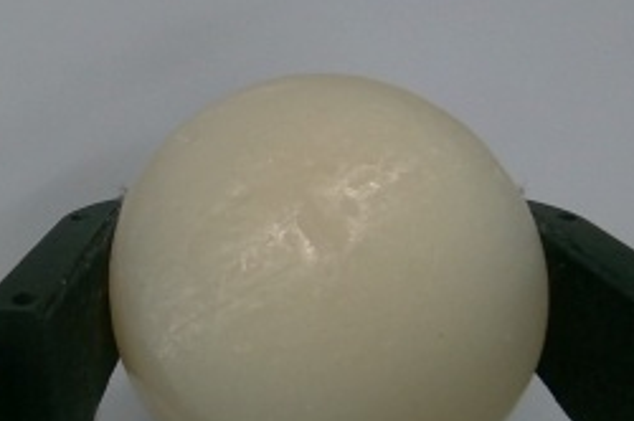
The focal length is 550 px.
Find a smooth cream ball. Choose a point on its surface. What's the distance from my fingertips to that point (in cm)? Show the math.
Where the fingertips would meet: at (303, 239), depth ≈ 11.4 cm
Smooth cream ball: at (328, 272), depth ≈ 7.0 cm
Forward = object depth − fingertip depth = 7.0 − 11.4 = -4.4 cm
Right of the fingertips ≈ 0.0 cm
Down from the fingertips ≈ 0.1 cm
Distance = √(forward² + right² + down²) = √((-4.4)² + 0.0² + 0.1²) = 4.4 cm
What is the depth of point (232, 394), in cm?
6.8
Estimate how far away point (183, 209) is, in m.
0.076
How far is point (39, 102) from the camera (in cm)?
18.3
